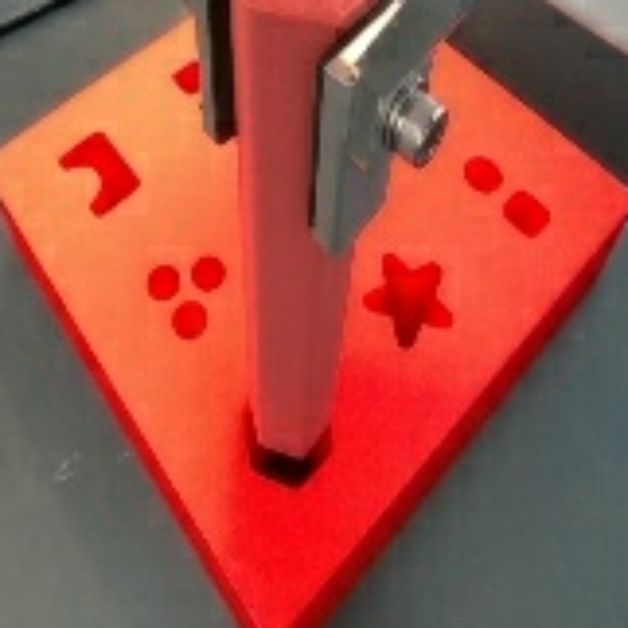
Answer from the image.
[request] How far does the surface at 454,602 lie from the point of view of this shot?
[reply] 26.4 cm
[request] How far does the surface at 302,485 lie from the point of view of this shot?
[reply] 23.0 cm
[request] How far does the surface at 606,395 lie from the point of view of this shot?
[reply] 30.8 cm
